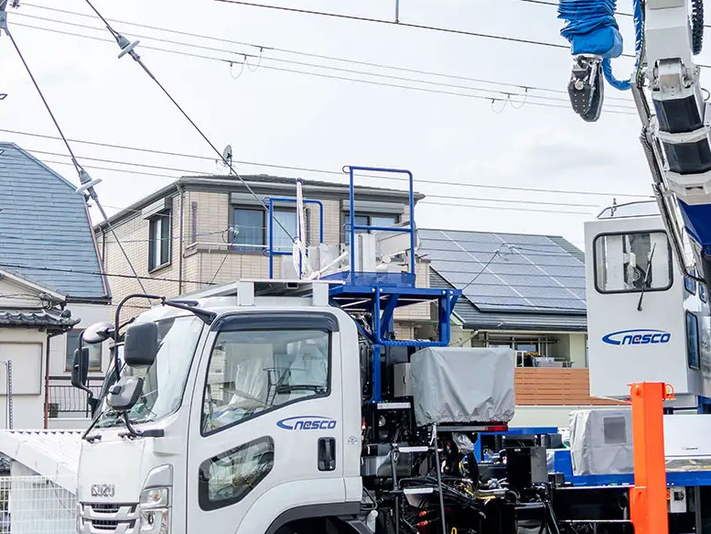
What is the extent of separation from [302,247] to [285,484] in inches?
97.1

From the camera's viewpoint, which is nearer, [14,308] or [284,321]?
[284,321]

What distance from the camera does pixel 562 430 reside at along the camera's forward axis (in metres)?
13.8

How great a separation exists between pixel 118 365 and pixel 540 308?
24.2 meters

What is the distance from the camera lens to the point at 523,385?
94.6ft

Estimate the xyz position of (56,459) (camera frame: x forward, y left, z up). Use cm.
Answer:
(1697, 342, -220)

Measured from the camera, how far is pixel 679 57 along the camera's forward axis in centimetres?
1018

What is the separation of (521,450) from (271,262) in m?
2.77

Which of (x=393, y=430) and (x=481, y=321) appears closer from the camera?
(x=393, y=430)

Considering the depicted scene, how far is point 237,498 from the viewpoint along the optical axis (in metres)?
10.9

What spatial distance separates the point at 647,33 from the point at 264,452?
14.2ft

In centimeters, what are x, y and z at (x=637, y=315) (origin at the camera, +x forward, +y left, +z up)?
(1290, -261, -46)

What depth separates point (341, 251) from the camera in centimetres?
1284

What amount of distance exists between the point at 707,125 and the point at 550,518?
3.72 m

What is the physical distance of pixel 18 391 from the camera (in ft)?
106

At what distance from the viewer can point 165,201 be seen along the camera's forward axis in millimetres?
35382

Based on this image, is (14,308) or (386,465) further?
(14,308)

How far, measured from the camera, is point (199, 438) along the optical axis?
10.8m

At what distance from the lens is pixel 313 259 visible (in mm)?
12963

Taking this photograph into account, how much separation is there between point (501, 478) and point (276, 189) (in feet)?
73.0

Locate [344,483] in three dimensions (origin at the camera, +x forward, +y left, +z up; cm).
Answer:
(1125, 7, -169)
